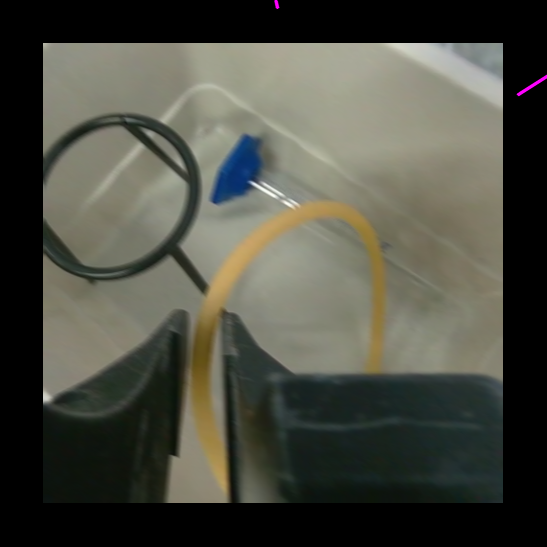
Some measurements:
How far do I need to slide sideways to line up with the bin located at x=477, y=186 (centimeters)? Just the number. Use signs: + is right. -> 13.0
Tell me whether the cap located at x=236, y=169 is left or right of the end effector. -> right
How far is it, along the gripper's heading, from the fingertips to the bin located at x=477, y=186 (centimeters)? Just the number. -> 7.9
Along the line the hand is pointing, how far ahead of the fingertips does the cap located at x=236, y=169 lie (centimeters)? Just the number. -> 14.9
